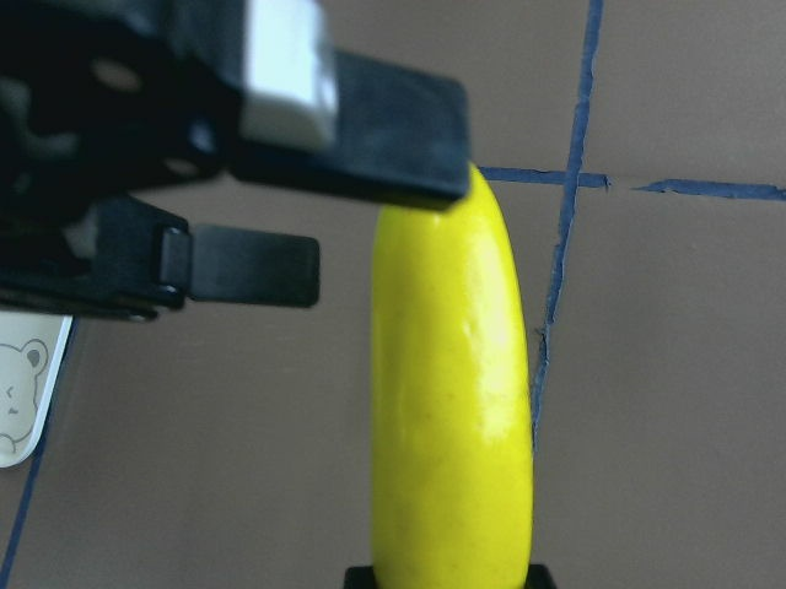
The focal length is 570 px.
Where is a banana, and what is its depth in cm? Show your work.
Pixel: (451, 438)
Opposite edges: (372, 376), (526, 376)
Apparent span = 526 - 372 = 154 px
True span ≈ 3.6 cm
Depth = focal length · true span / apparent span = 570 · 3.6 / 154 = 13.3 cm
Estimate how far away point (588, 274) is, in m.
0.381
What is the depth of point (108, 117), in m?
0.076
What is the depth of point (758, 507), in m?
0.327
